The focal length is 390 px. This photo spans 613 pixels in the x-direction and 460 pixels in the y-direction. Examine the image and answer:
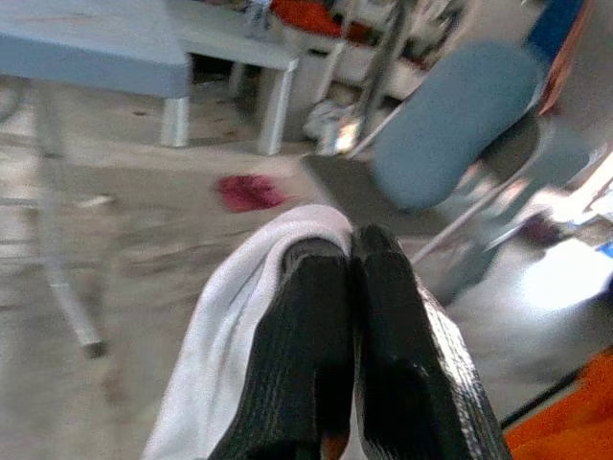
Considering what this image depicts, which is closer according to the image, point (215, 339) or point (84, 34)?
point (215, 339)

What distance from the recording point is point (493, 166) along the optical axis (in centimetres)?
91.6

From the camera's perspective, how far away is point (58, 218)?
1.108m

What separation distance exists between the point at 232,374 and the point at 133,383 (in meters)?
0.873

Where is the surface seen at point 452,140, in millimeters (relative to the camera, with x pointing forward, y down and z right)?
(913, -206, 350)

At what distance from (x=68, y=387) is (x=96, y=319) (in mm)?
157

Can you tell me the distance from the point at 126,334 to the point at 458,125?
92.0cm

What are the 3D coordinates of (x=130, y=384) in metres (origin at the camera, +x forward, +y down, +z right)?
(0.835, 0.338, -0.373)

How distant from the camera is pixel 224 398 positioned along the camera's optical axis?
0.312 ft

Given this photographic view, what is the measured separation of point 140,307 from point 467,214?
0.816m

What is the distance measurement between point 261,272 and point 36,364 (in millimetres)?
950

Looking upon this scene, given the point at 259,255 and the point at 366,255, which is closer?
the point at 366,255

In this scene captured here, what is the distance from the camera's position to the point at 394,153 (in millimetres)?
1018

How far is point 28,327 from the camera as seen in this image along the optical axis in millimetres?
863

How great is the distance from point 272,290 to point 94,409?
892 millimetres

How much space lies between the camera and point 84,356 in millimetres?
849

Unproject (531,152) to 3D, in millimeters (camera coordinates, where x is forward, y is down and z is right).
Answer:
(875, -170, 515)

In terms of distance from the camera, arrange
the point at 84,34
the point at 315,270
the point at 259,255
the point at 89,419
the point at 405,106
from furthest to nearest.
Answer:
the point at 405,106
the point at 89,419
the point at 84,34
the point at 259,255
the point at 315,270

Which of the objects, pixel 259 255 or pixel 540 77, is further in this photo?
pixel 540 77

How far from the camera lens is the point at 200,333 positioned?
0.103 m

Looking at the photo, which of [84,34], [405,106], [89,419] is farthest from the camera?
[405,106]

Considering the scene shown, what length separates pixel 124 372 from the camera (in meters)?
0.847

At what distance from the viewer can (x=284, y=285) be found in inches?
2.85
